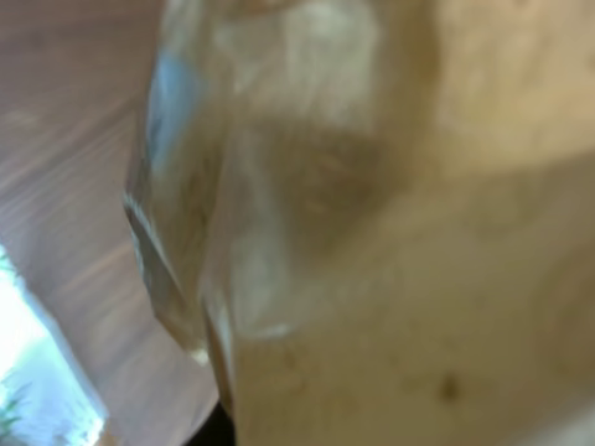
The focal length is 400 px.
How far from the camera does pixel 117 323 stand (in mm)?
360

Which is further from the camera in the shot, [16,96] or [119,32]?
[119,32]

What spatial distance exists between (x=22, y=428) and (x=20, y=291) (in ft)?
0.301

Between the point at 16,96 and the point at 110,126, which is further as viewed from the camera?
the point at 110,126

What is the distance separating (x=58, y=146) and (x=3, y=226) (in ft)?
0.291

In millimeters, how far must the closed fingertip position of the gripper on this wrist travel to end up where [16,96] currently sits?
407

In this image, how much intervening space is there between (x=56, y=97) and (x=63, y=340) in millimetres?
229

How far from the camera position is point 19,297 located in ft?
0.964

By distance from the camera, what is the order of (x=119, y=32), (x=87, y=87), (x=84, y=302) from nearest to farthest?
1. (x=84, y=302)
2. (x=87, y=87)
3. (x=119, y=32)

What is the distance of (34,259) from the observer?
33.8 centimetres

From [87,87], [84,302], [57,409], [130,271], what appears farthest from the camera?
[87,87]

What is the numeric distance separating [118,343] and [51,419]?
8.3 cm

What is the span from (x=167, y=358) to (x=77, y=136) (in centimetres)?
22.8

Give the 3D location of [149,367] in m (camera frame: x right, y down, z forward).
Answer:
(-0.132, 0.129, 0.364)

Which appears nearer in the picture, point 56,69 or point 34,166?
point 34,166

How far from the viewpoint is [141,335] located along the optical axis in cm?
36.9

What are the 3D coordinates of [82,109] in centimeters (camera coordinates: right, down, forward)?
(-21.3, -11.2, 40.5)

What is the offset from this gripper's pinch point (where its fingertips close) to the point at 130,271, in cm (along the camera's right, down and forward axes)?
(-15.8, 1.2, 28.6)

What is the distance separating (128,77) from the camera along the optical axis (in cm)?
44.7

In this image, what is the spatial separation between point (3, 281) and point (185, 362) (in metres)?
0.166

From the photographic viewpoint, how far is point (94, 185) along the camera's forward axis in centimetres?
38.8

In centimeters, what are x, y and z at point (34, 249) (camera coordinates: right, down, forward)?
(-21.9, 2.2, 34.1)

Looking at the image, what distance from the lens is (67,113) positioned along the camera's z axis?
39.4cm

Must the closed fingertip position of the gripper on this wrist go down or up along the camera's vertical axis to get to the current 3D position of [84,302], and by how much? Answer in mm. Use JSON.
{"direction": "down", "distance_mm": 35}

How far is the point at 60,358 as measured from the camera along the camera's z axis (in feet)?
0.990

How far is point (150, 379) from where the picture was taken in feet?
1.185
